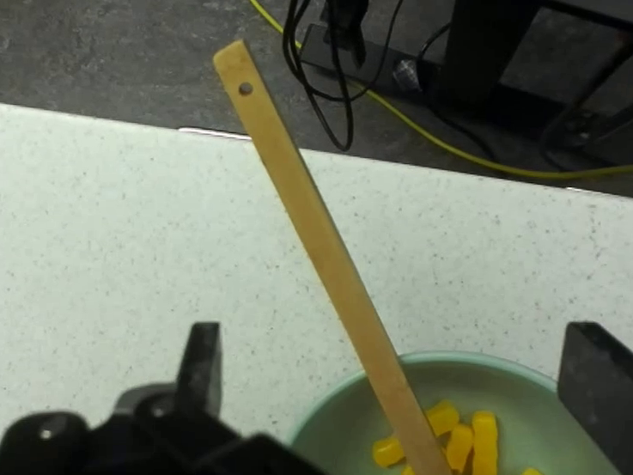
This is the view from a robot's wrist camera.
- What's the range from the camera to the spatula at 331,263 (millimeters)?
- 214 mm
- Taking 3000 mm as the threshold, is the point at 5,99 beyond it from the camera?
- Nope
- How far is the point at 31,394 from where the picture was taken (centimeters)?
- 40.3 cm
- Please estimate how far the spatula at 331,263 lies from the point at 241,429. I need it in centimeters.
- 20.5 cm
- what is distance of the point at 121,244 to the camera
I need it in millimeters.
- 393 mm
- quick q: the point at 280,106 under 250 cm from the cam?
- Yep
